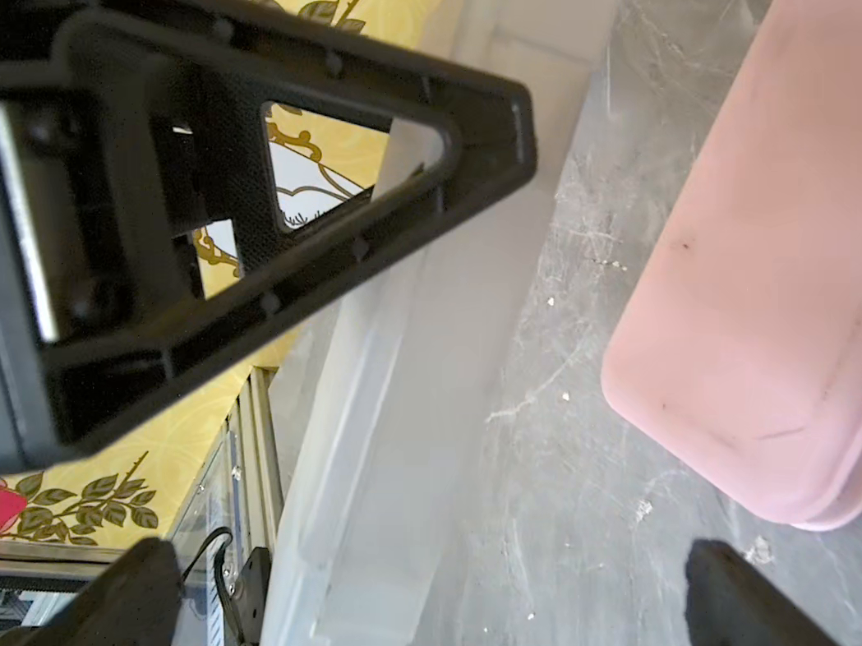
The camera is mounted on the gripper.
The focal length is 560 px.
**Question:** Where do I need to move, side to side and up and down, to be pointing at the pink case @ x=852, y=183 (millimeters)?
**Answer:** 134 mm to the right and 29 mm up

**Question:** 40 mm forward along the gripper axis — would that still leave it short of the pink case @ x=852, y=183? Answer yes or no.
**Answer:** yes

